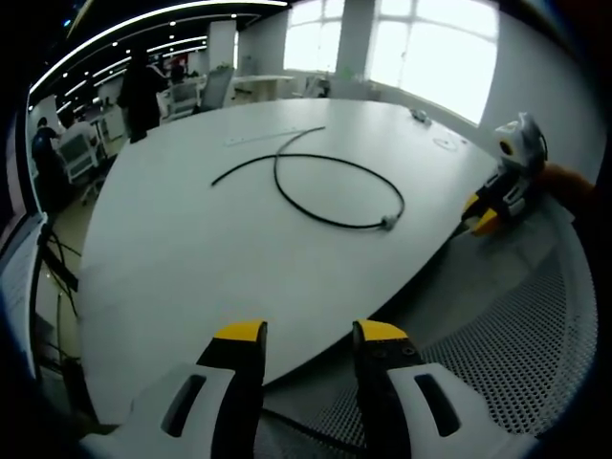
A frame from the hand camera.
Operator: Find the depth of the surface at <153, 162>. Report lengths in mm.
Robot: 455
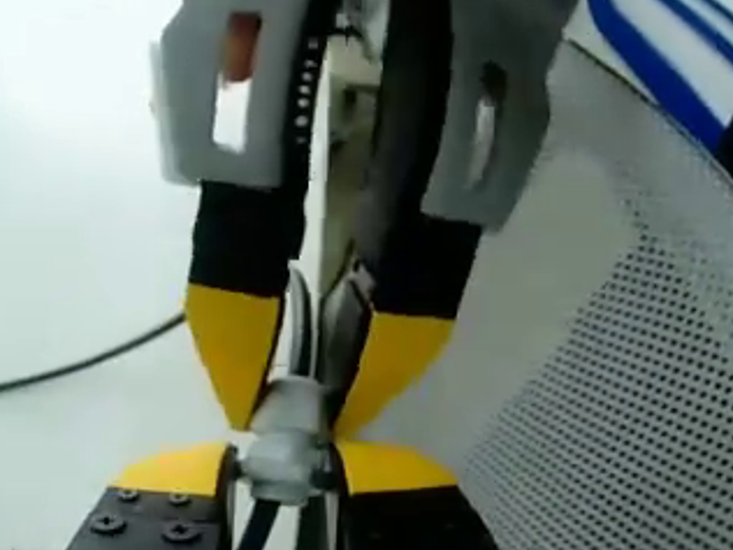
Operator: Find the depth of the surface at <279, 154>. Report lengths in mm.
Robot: 87
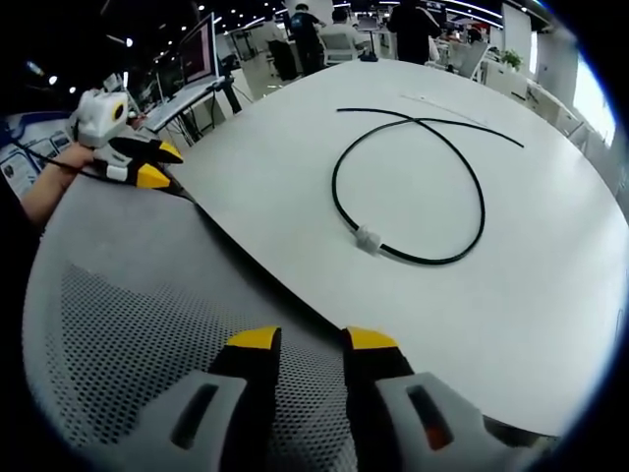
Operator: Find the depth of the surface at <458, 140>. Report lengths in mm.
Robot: 310
